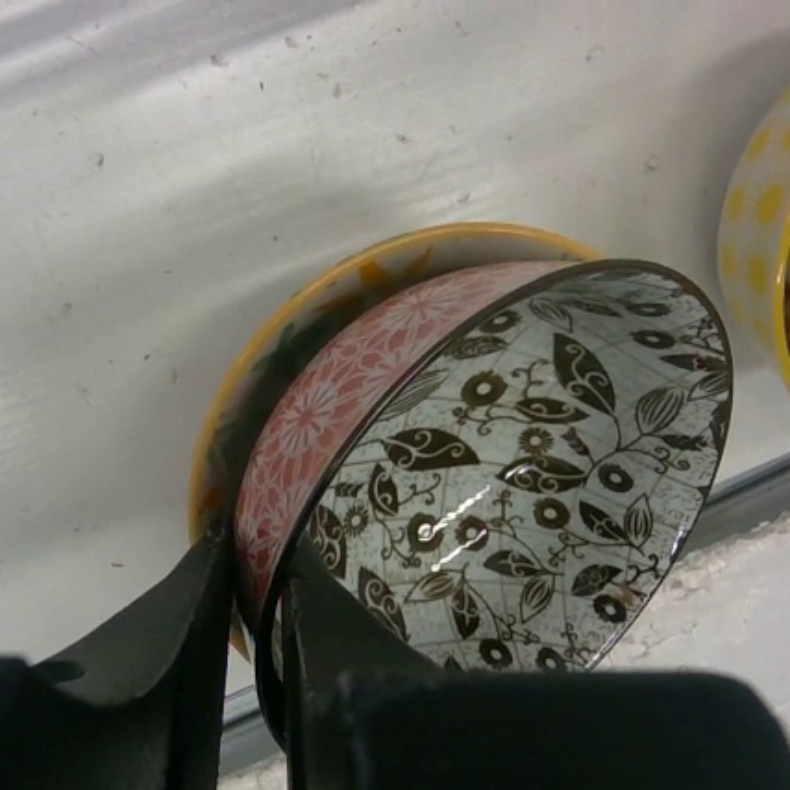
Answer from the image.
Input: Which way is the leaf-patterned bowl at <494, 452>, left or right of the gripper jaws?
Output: Easy: right.
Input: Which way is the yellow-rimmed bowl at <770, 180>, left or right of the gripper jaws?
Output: Easy: right.
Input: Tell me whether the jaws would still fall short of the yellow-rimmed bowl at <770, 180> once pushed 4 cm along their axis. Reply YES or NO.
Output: YES.
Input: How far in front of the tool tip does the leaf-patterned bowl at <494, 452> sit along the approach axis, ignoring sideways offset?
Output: 0.036 m or so.
